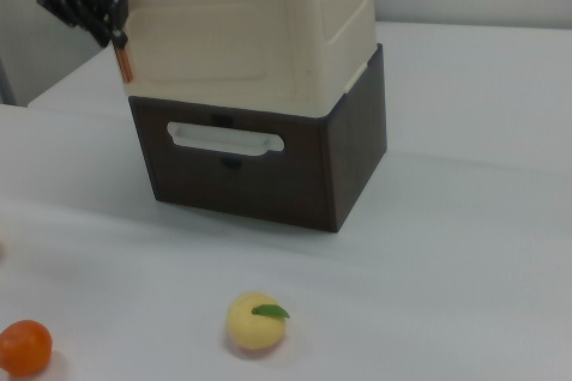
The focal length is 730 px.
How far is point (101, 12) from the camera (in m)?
0.957
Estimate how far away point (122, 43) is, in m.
1.004
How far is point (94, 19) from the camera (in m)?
0.955
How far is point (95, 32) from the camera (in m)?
1.003
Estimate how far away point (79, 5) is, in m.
0.931
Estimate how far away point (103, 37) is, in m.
1.020
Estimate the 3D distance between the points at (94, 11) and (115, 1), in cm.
4.5
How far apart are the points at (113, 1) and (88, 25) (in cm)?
9.1
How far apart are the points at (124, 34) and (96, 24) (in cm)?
4.2
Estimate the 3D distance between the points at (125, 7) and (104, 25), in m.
0.040
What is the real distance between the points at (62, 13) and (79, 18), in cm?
3.1
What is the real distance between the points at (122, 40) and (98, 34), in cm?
3.9
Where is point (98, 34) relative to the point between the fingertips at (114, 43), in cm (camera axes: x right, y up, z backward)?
-1.9, 1.1, 1.3
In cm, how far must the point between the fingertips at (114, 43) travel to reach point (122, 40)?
3.1
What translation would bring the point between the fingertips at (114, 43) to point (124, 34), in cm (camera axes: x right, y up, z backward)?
1.8, 0.9, 2.5
